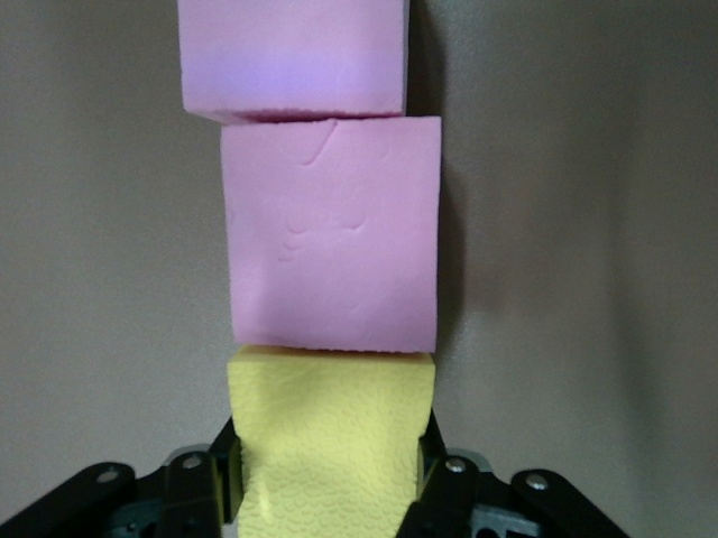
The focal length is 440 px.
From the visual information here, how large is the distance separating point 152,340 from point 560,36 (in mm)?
205

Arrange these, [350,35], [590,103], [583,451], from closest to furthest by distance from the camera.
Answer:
[350,35], [590,103], [583,451]

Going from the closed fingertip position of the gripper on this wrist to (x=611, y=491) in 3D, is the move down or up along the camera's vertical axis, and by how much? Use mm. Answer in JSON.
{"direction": "down", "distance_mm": 37}

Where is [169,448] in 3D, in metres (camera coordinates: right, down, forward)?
(-0.089, 0.081, 0.198)

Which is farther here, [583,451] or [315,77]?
[583,451]

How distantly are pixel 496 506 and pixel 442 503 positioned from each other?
0.02m

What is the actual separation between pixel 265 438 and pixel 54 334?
0.13m

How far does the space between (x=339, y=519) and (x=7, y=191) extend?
182 millimetres

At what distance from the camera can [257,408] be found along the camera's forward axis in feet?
0.41

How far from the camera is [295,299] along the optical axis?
0.12 metres

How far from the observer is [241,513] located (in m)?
0.13

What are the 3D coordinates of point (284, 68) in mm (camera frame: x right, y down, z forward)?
(-20, -53, 112)

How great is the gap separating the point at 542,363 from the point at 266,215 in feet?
0.44

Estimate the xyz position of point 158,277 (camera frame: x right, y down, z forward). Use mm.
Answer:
(-86, 2, 183)

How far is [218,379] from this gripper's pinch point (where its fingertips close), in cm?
6.2

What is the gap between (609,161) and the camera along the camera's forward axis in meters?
0.17

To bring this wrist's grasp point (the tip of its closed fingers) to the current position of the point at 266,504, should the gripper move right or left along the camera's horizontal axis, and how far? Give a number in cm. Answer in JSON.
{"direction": "left", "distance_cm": 1.9}

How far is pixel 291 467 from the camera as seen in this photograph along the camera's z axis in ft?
0.42

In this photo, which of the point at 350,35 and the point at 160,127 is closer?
the point at 350,35

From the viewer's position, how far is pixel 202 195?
0.18 meters

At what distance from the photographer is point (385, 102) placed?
4.40 inches

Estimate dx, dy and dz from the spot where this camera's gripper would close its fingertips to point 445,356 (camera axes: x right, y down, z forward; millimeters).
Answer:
(46, -27, 21)

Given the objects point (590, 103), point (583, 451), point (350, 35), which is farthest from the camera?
point (583, 451)

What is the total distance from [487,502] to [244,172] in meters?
0.11

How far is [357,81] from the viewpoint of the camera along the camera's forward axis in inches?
4.38

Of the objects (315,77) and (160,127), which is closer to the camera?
(315,77)

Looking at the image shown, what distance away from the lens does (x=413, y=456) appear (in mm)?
127
